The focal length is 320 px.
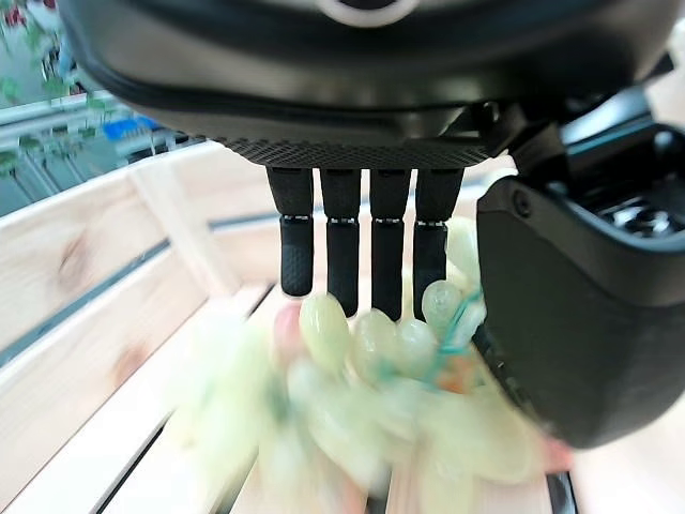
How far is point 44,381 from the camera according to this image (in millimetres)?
210

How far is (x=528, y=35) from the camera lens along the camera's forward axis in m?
0.040

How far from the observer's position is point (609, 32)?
3.9cm

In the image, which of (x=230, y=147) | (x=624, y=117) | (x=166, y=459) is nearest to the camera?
(x=624, y=117)

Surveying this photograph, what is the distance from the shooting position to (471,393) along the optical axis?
0.397 feet

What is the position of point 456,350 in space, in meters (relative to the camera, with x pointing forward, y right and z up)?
(0.112, 0.034, -0.029)

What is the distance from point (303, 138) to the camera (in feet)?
0.199

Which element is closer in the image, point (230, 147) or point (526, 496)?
point (230, 147)

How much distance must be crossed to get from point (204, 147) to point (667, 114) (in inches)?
12.11

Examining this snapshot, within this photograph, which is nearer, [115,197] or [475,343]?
[475,343]

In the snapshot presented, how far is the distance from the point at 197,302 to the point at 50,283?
0.108m

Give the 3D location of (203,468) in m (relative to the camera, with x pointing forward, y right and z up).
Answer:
(0.154, -0.074, -0.095)

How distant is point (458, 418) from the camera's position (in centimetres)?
12.0

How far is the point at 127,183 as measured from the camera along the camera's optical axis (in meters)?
0.271

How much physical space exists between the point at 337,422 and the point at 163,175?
0.262 meters

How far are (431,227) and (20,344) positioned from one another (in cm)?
26.4

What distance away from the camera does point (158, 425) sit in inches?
7.88

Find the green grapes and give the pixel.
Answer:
(364, 349)
